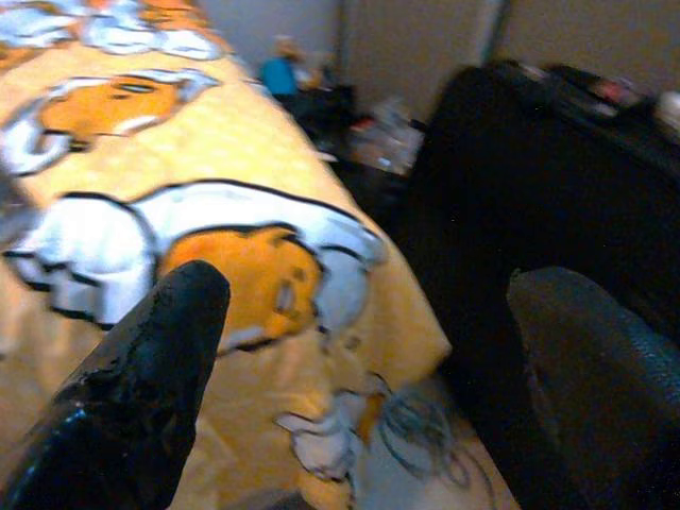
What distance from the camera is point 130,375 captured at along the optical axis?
6.1cm

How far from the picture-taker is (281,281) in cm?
37.3

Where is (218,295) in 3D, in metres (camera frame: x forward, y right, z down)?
(0.092, -0.026, 0.009)

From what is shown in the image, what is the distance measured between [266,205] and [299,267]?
0.201 feet

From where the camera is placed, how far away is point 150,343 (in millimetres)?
67

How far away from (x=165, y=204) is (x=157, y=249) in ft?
0.127

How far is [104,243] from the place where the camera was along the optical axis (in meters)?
0.322

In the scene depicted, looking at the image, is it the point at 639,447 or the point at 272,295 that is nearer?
the point at 639,447

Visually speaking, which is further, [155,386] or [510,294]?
[510,294]

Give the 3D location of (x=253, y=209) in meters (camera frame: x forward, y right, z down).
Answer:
(0.374, -0.074, -0.036)

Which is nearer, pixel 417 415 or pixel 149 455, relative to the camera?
pixel 149 455

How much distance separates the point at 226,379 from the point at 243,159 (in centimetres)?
19.6

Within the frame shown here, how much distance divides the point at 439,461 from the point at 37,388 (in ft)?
2.336

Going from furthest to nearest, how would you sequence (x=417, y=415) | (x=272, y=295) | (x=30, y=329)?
1. (x=417, y=415)
2. (x=272, y=295)
3. (x=30, y=329)

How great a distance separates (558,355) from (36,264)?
0.334 metres

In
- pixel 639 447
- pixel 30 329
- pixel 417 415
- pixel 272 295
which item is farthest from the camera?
pixel 417 415

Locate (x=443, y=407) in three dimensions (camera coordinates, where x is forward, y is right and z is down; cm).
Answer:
(89.0, 21.6, 32.1)

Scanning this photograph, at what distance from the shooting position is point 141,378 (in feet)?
0.205

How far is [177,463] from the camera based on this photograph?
0.220ft

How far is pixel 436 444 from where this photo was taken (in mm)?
837

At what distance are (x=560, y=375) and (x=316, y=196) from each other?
35.0 centimetres

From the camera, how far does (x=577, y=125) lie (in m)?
0.516

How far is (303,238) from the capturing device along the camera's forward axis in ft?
1.269
